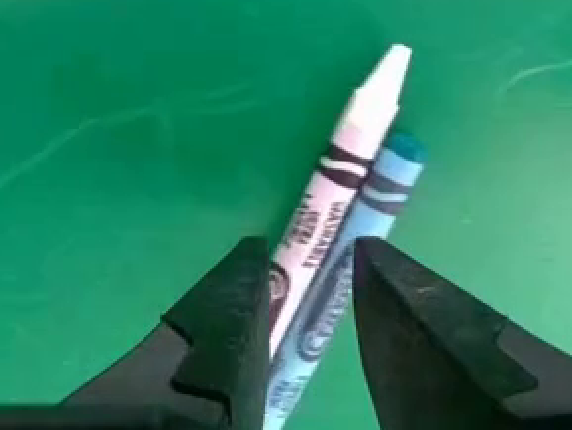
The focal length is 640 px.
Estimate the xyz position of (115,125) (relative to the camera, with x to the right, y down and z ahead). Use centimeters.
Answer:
(-3.1, -1.6, 11.6)

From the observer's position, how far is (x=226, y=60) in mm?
113

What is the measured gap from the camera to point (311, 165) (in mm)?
123

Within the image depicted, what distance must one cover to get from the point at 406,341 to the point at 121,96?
0.215ft

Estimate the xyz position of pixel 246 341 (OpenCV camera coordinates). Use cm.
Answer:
(-0.4, 1.4, 7.1)

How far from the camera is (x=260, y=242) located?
0.341ft

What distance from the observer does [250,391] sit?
0.073m

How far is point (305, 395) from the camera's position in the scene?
0.476 ft

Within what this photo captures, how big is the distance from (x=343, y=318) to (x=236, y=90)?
0.173 ft

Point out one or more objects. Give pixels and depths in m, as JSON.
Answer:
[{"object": "blue crayon", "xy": [367, 209], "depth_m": 0.122}, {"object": "white crayon", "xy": [343, 177], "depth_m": 0.119}]

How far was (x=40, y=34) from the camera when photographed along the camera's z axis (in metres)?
0.108

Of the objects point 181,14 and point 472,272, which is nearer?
point 181,14

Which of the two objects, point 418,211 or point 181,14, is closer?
point 181,14

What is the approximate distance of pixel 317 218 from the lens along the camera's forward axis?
0.121 metres

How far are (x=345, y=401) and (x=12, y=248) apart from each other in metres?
0.078

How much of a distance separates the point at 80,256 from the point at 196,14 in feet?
0.170

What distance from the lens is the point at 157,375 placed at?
6.4 centimetres

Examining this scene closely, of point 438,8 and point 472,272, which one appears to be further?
point 472,272
